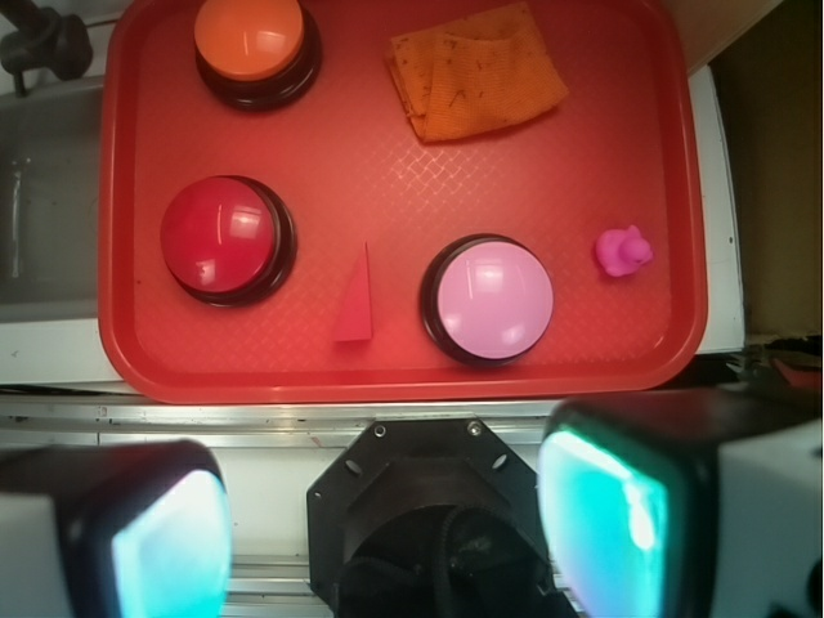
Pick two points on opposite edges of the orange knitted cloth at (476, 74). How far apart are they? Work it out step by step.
Physical size ≈ 10.3 cm
Endpoints: (400, 96), (547, 55)
Apparent size = sqrt((547 - 400)^2 + (96 - 55)^2) = 153 px
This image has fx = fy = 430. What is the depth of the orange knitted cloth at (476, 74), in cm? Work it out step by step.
Depth = focal length * physical size / apparent size = 430 * 10.3 / 153 = 28.9 cm
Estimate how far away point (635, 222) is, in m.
0.28
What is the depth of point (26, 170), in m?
0.30
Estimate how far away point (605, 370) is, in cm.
27.2
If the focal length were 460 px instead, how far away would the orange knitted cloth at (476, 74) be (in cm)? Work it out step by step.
Depth = focal length * physical size / apparent size = 460 * 10.3 / 153 = 31.0 cm
